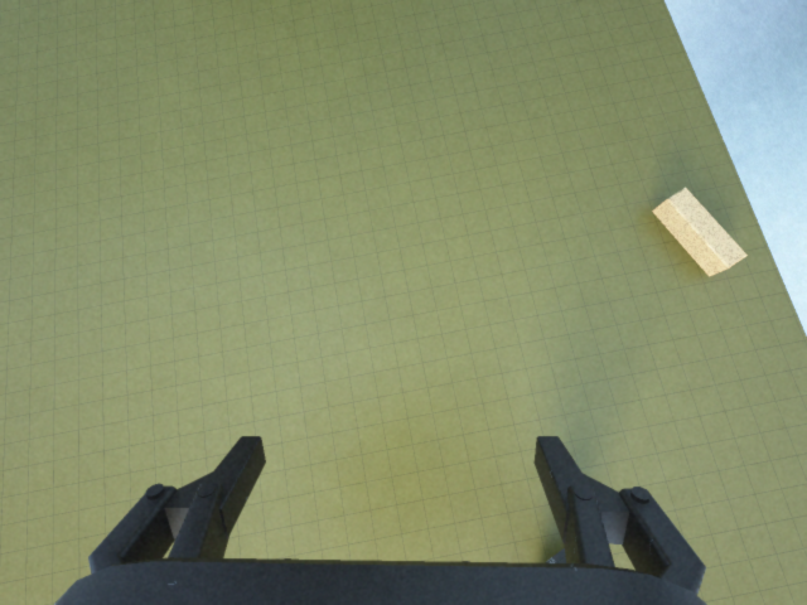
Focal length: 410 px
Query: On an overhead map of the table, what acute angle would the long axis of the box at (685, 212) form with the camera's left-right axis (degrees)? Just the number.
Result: 57
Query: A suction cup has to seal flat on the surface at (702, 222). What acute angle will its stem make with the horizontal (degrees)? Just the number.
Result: 90
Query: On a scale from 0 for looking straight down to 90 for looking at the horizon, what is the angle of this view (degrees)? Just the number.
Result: 13
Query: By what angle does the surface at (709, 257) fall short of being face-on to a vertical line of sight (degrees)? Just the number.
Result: 89
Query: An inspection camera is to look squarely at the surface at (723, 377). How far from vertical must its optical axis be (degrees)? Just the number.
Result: 0
